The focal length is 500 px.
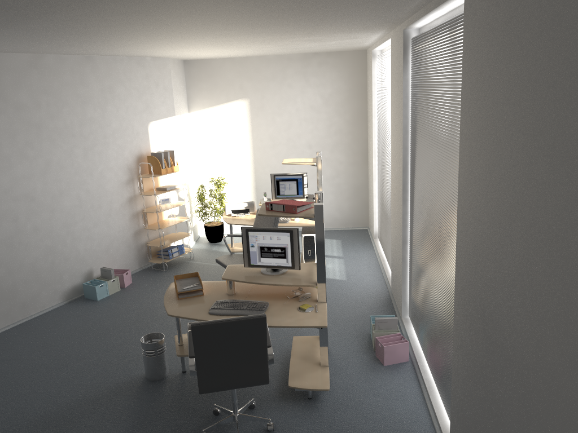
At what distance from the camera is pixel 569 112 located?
1.58 metres

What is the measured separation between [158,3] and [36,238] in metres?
3.96

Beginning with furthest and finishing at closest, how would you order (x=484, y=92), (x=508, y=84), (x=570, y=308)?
(x=484, y=92), (x=508, y=84), (x=570, y=308)

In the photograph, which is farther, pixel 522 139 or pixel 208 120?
pixel 208 120

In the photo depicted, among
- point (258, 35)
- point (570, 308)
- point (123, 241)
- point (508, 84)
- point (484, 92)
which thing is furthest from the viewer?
point (123, 241)

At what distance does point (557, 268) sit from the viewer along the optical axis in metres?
1.70

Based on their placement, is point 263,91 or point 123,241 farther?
point 263,91

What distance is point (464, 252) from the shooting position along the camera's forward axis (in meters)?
2.82

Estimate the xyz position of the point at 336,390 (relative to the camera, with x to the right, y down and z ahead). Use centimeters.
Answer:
(40, 146, 419)

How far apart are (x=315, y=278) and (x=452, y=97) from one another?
1.85 meters

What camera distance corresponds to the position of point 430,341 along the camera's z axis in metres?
4.19

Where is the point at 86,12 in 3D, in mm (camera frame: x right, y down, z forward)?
(-1254, -1268, 3102)

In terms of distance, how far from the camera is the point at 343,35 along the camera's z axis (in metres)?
5.50

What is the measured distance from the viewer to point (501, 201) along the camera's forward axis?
221cm

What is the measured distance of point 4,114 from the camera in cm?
543

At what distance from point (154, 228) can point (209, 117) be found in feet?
7.75

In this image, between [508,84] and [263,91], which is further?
[263,91]

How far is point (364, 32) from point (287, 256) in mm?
2630

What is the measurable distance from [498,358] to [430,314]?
184 cm

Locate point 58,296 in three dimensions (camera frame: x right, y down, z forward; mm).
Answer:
(-2847, 996, 6196)

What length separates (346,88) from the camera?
8.21 m

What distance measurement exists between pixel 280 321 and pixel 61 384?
2193 mm

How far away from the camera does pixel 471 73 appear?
2586 millimetres
